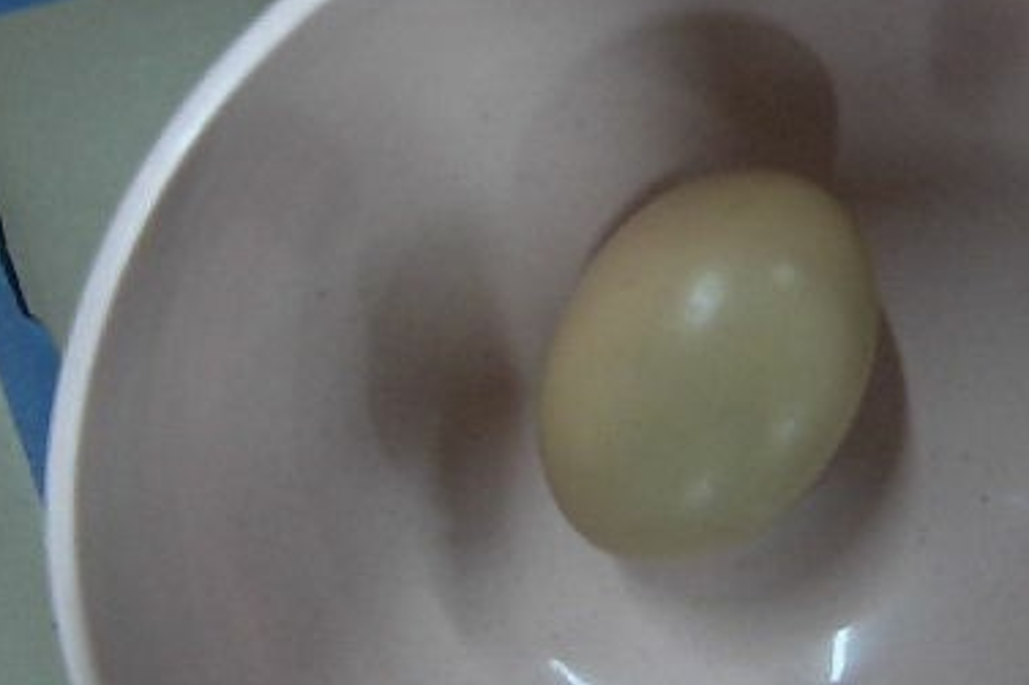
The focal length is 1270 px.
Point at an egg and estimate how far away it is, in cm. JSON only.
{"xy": [716, 331], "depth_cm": 16.8}
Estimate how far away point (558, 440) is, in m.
0.176
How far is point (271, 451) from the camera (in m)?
0.168
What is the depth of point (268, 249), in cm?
15.9
